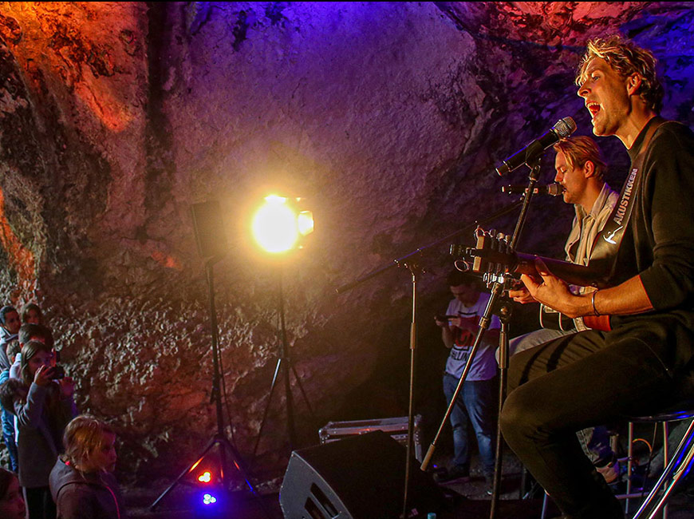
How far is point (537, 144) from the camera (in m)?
2.465
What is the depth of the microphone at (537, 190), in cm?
269.7
